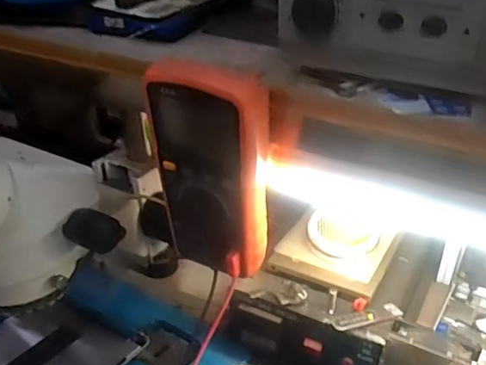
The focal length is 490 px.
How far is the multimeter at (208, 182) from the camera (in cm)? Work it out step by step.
Edge pixels: (206, 65), (206, 267)
Actual span ~ 16.0 cm
Span in pixels = 267 - 65 = 202 px
Depth = focal length * actual span / span in pixels = 490 * 16.0 / 202 = 38.8 cm
